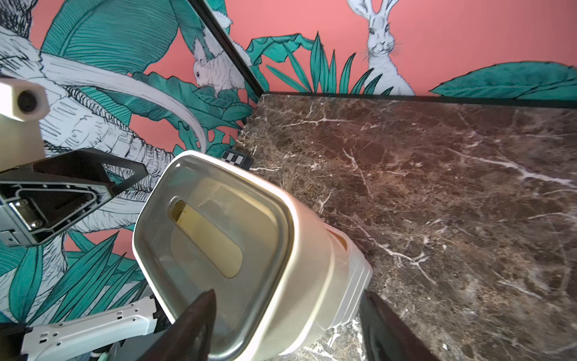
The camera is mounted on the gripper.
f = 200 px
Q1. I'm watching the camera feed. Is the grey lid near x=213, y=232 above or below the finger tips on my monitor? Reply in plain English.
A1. In the picture, the grey lid near x=213, y=232 is above the finger tips.

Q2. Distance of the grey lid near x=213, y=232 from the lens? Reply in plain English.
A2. 17.2 centimeters from the camera.

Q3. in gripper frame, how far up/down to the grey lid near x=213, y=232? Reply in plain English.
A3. Move 2.2 centimeters down.

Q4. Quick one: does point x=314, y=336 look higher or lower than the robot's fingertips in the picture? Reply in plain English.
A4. Point x=314, y=336 is lower in the picture.

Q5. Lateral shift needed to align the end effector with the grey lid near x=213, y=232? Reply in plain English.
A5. Best guess: 6.3 centimeters to the left.

